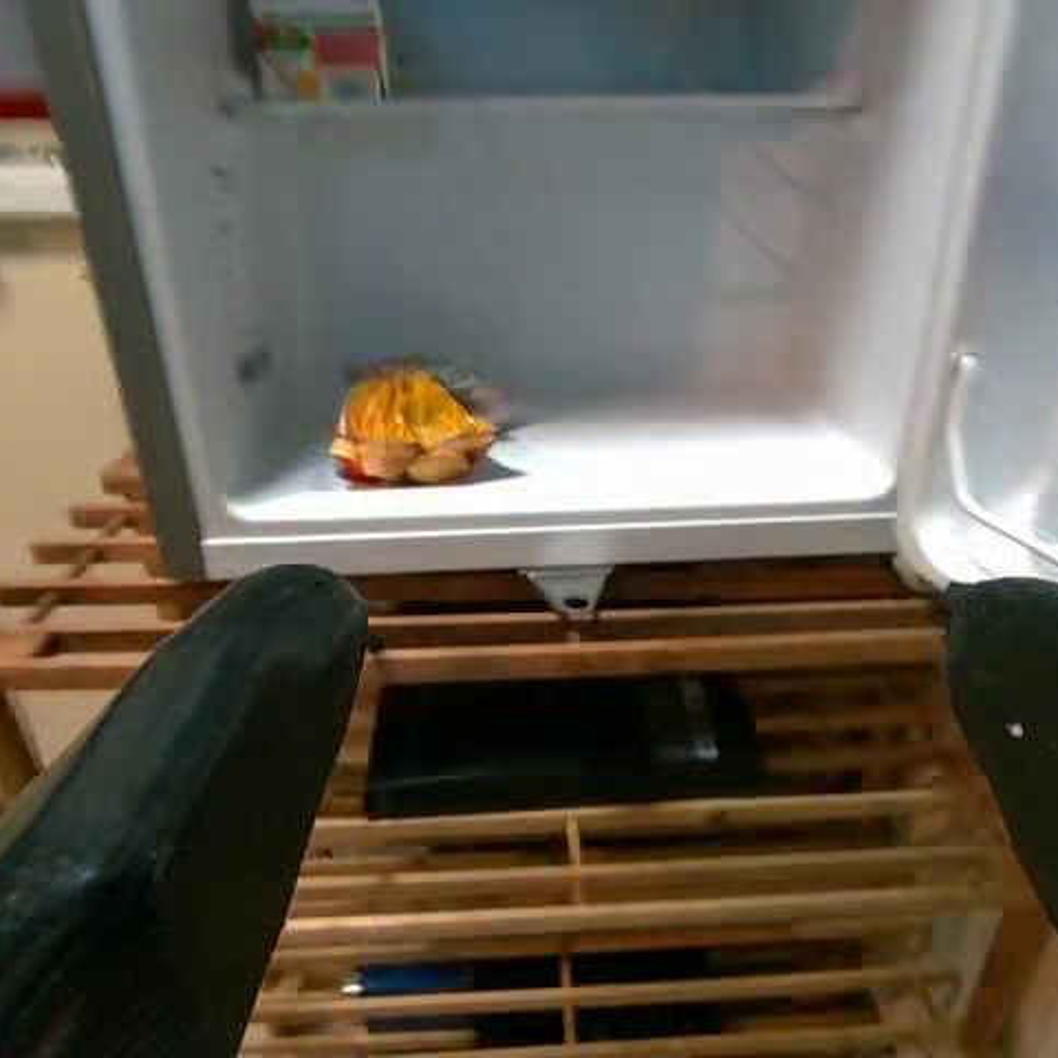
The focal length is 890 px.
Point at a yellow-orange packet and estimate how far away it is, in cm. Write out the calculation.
Location: (406, 426)
Endpoints: (338, 421), (497, 426)
Size in pixels = sqrt((497 - 338)**2 + (426 - 421)**2) = 159 px
True size ~ 8.2 cm
Depth = focal length * true size / size in pixels = 890 * 8.2 / 159 = 45.9 cm
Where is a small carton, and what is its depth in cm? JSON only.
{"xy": [318, 45], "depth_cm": 45.8}
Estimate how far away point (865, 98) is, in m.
0.475
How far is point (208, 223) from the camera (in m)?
0.424
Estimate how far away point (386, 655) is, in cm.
39.5
